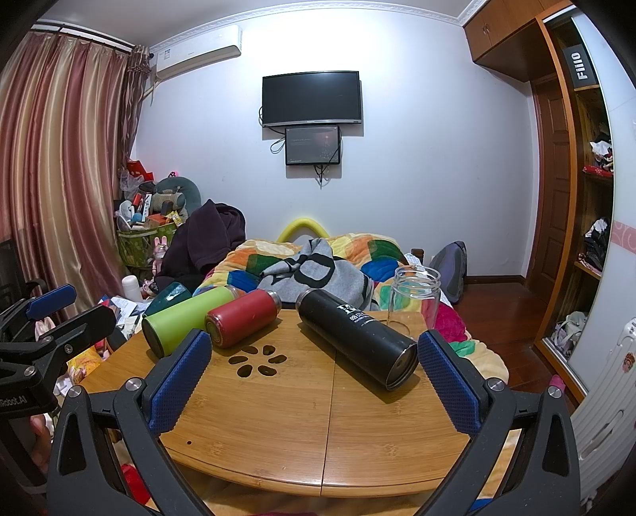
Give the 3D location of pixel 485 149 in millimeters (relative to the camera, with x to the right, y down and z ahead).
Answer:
(1491, -980, 1548)

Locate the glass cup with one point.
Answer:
(415, 297)

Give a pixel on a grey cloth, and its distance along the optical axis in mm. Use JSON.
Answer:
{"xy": [314, 274], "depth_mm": 689}

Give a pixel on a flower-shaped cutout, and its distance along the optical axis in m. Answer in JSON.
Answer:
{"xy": [258, 361], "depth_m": 0.317}

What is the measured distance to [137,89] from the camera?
4.792 feet

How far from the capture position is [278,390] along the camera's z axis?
10.33 inches

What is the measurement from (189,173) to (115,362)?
2.006 metres

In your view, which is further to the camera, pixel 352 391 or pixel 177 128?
pixel 177 128

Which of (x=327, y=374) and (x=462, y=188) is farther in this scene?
(x=462, y=188)

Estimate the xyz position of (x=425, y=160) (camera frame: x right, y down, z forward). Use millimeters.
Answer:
(890, -816, 1662)

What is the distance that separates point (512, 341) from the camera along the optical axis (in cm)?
117.6

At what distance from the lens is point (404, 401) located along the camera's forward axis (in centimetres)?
23.7

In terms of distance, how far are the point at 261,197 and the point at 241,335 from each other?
5.605ft

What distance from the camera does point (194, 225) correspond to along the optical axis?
1.053 metres

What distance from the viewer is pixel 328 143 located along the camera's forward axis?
1633 millimetres

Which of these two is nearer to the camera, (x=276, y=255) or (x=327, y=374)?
(x=327, y=374)

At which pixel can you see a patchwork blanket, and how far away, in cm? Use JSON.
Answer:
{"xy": [382, 254], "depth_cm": 98.9}

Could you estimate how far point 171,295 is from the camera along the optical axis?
379 mm

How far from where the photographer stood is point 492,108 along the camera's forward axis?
139.6 centimetres

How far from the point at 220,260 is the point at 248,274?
19.1 centimetres

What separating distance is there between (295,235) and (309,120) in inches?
35.85

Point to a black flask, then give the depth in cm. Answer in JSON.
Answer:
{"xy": [358, 337], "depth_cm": 28.2}
